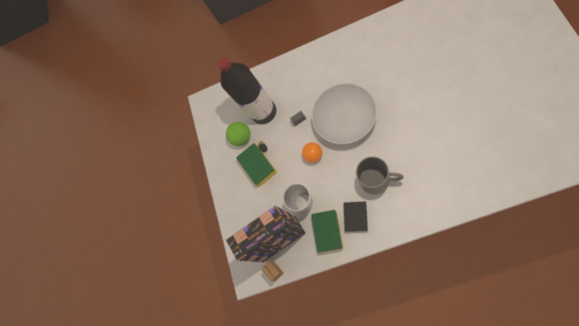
How far is the block at pixel 272,271 from me, looking through this camera?
approximately 1046 millimetres
Depth reading at the box at pixel 355,216?
approximately 1052 millimetres
How far back from the lens is point 460,227?
approximately 1761 millimetres
I'm wondering how far the sponge at pixel 327,231 is from the cup at pixel 298,198.
approximately 135 millimetres
